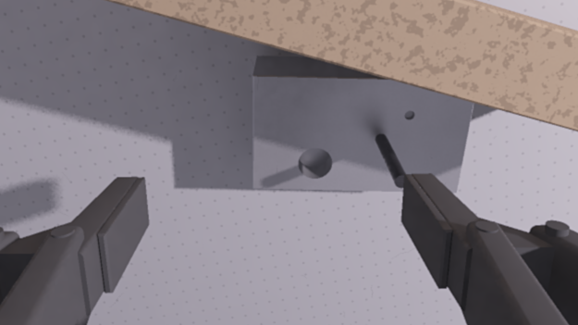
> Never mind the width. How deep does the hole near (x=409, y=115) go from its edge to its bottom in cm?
0.3
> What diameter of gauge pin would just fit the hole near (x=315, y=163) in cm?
1.7
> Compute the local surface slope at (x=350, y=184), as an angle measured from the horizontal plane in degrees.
0
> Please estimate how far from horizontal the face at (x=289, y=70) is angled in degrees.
90
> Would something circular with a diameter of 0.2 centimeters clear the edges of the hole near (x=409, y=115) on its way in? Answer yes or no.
yes
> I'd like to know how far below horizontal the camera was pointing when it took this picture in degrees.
64
